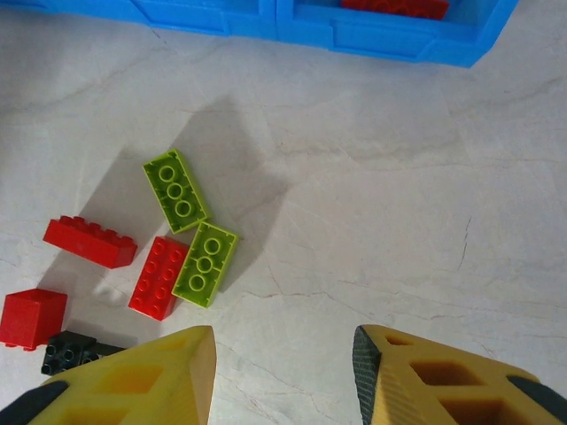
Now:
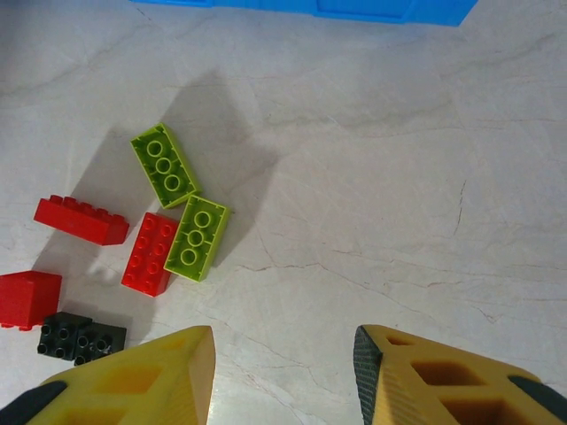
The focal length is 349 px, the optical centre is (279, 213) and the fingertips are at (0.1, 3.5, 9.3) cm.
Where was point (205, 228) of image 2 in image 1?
[214, 255]
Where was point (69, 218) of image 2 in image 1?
[79, 240]
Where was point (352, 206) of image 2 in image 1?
[359, 237]
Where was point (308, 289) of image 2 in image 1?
[314, 317]
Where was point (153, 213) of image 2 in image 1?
[163, 237]
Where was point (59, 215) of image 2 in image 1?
[69, 237]
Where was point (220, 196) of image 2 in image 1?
[229, 222]
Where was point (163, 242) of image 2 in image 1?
[172, 267]
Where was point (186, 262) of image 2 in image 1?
[194, 288]
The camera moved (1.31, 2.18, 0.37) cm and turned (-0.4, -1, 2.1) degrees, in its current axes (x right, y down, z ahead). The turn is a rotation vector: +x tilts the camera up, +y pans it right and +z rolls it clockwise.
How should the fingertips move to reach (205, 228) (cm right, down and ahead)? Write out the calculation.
Same point in image 1: (214, 255)
Lens distortion: small
With the camera's turn undone = (214, 255) rotated by (0.4, 1, -2.1) degrees = (222, 255)
Parallax in y = 255 - 228 = 27 px
Pixels from centre = 255 - 213 = 42 px
Depth = (focal length * move down - pixels from centre * move ahead) / parallax = (349 * 2.18 - 42 * 0.37) / 27 = (760.82 - 15.54) / 27 = 745.28 / 27 = 27.6 cm
Right of the camera = (x - centre x) * depth / focal length = (205 - 279) * 27.6 / 349 = -5.9 cm
Down from the camera = (y - centre y) * depth / focal length = (228 - 213) * 27.6 / 349 = 1.2 cm
Offset = (right, down, depth) - fingertips = (-5.9, 1.2, 27.6) - (0.1, 3.5, 9.3) = (-6.0, -2.3, 18.3) cm
Between the fingers? no
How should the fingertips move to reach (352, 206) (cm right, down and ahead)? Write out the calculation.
Same point in image 1: (359, 237)
Lens distortion: small
With the camera's turn undone = (359, 237) rotated by (0.4, 1, -2.1) degrees = (366, 232)
Parallax in y = 232 - 206 = 26 px
Pixels from centre = 232 - 213 = 19 px
Depth = (focal length * move down - pixels from centre * move ahead) / parallax = (349 * 2.18 - 19 * 0.37) / 26 = (760.82 - 7.03) / 26 = 753.79 / 26 = 29.0 cm
Right of the camera = (x - centre x) * depth / focal length = (352 - 279) * 29.0 / 349 = 6.1 cm
Down from the camera = (y - centre y) * depth / focal length = (206 - 213) * 29.0 / 349 = -0.6 cm
Offset = (right, down, depth) - fingertips = (6.1, -0.6, 29.0) - (0.1, 3.5, 9.3) = (6.0, -4.1, 19.7) cm
Between the fingers? no
